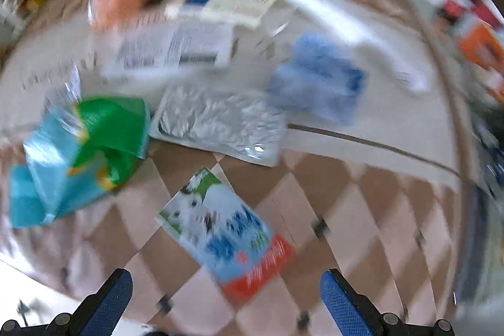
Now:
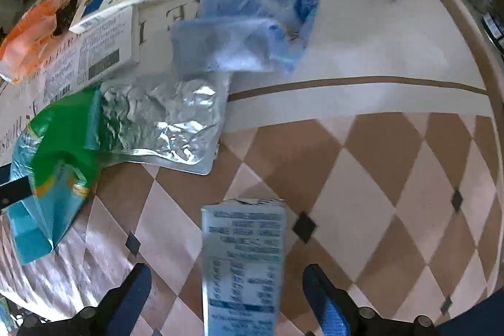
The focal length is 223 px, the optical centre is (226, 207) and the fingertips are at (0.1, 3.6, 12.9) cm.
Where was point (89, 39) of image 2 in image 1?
[186, 28]
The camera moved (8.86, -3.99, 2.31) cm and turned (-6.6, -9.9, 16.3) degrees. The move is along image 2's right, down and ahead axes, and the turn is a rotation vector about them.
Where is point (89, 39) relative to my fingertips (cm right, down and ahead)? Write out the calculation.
Same point in image 1: (186, 28)
Lens distortion: too large to triangulate
Depth by eye ~ 15.4 cm
Right of the camera ~ -14.9 cm
Down from the camera ~ -18.3 cm
From the fingertips = (right, down, depth) - fingertips = (-14.9, -18.3, 15.4) - (0.1, 3.6, 12.9) = (-15.0, -21.9, 2.5) cm
Between the fingers? no
